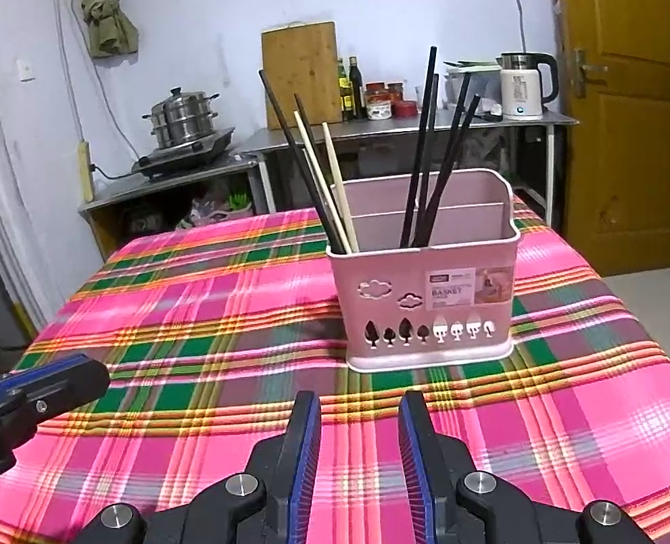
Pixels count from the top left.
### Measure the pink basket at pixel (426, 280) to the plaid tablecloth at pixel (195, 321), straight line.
290 mm.

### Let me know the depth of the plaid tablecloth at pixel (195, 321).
473 mm.

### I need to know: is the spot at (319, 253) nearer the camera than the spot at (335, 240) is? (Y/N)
N.

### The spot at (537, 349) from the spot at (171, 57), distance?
1877 mm.

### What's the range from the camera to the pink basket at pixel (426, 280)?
309 mm.

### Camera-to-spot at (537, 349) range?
332 mm.

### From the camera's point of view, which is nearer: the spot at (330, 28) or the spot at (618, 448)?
The spot at (618, 448).

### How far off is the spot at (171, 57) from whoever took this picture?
1597 mm.

